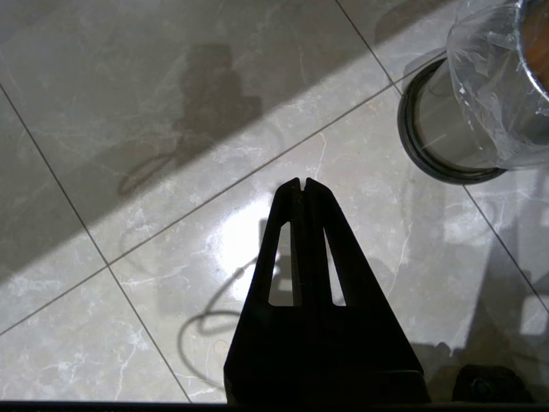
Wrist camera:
1. Farther one, the bag-lined bin at 538,86 or pixel 453,205?
pixel 453,205
2. What distance is there between the bag-lined bin at 538,86 and pixel 453,205, in millimetres? No need to be exact. Digits only.
378
3. Is distance camera to pixel 231,19 smaller than 1000 mm? Reply YES or NO.
YES
